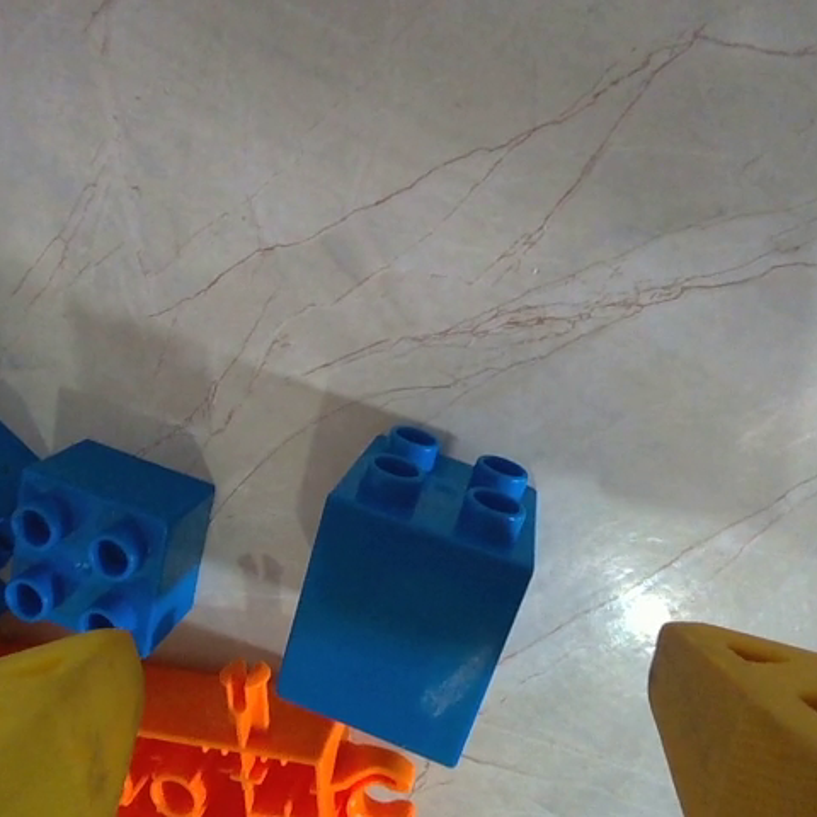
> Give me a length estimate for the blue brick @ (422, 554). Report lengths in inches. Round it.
2 in
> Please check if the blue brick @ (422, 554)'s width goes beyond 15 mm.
yes
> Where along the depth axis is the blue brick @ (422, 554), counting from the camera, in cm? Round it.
10 cm
